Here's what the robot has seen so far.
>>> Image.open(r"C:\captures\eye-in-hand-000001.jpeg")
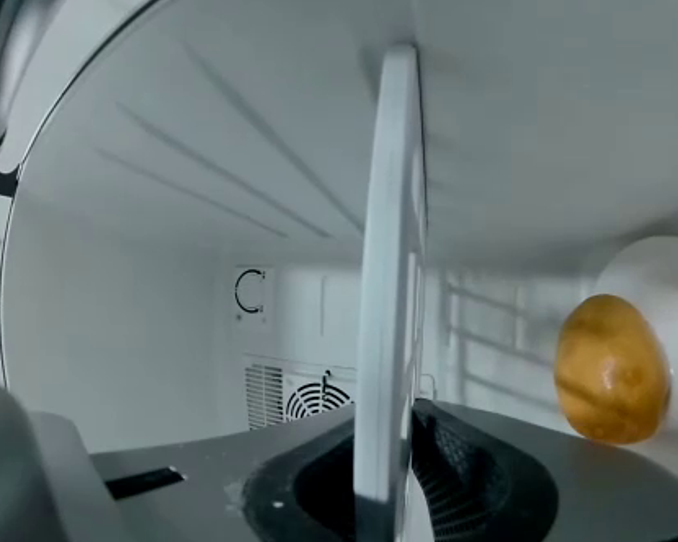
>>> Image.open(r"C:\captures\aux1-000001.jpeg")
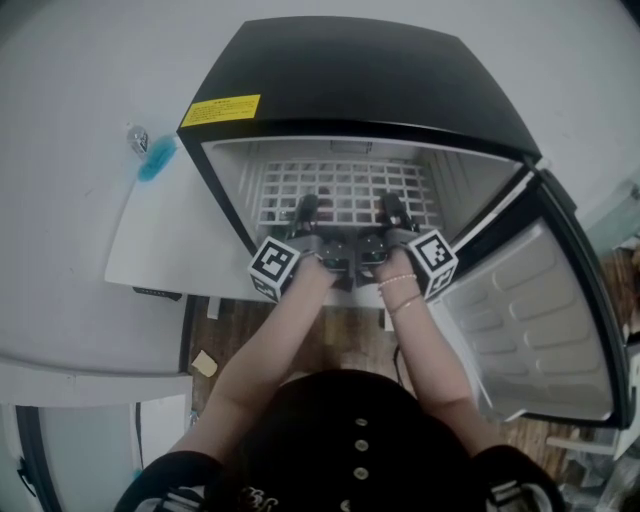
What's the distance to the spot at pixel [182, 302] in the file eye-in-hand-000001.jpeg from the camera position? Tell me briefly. I'd say 237 mm.
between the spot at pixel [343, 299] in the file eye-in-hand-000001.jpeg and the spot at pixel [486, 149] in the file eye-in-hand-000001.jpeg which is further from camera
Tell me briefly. It would be the spot at pixel [343, 299] in the file eye-in-hand-000001.jpeg.
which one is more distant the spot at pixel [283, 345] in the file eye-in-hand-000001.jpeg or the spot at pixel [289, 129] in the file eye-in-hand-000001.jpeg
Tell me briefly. The spot at pixel [283, 345] in the file eye-in-hand-000001.jpeg.
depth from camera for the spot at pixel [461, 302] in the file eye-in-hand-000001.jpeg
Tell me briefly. The spot at pixel [461, 302] in the file eye-in-hand-000001.jpeg sits about 193 mm away.
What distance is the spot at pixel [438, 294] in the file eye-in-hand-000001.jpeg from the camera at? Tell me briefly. I'd say 202 mm.
